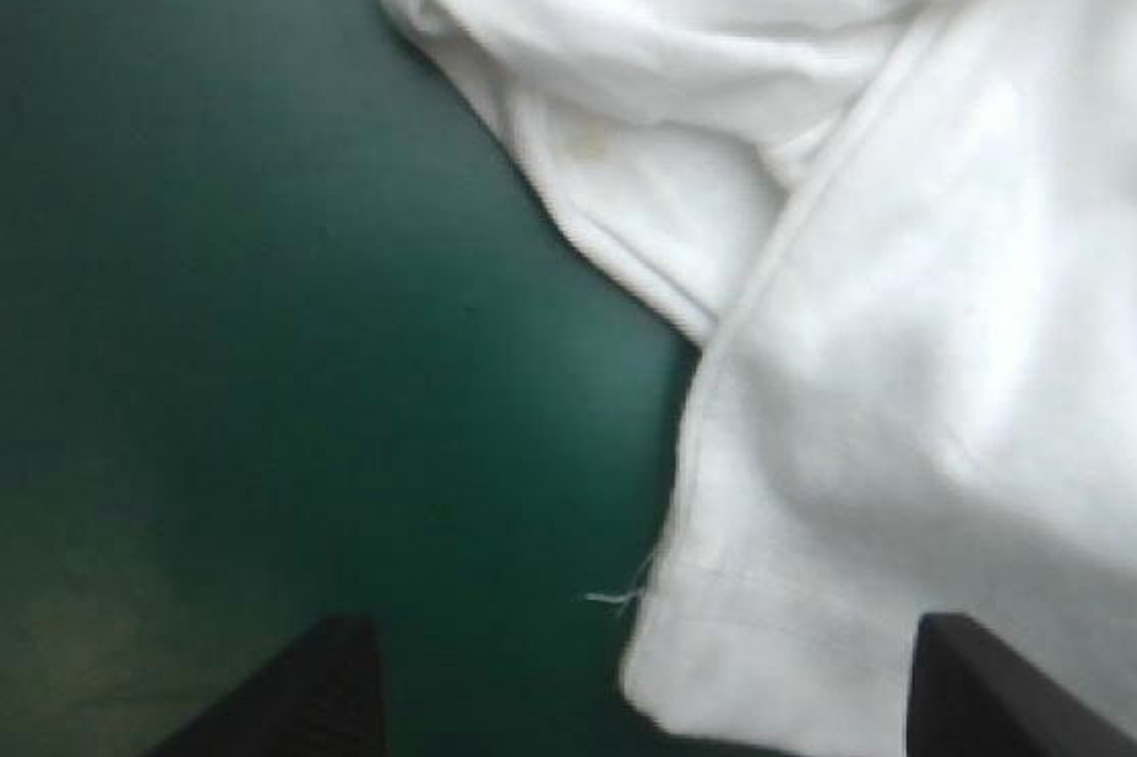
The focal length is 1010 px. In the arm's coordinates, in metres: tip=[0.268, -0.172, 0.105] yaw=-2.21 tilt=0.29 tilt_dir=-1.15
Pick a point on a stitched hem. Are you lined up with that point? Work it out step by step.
Stitched hem: pixel (786, 594)
Going straight down, the gripper lands at: (626, 611)
Gap right in the image ~ 0.024 m
Gap up in the image ~ 0.001 m
Image right, in the arm's axes = (cos(yaw), sin(yaw)) = (cos(-2.21), sin(-2.21)) = (-0.597, -0.803)
Image up, in the arm's axes = (-sin(yaw), cos(yaw)) = (0.803, -0.597)
Move = gap right * image right + gap up * image up = 0.024 * (-0.597, -0.803) + 0.001 * (0.803, -0.597) = (-0.014, -0.020) m
Target = tip + move = (0.268, -0.172) + (-0.014, -0.020) = (0.254, -0.192) m
Length of the move = sqrt((-0.014)**2 + (-0.020)**2) = 0.024 m
Lined up (within 0.02 m)? 0.024 >= 0.02, so no
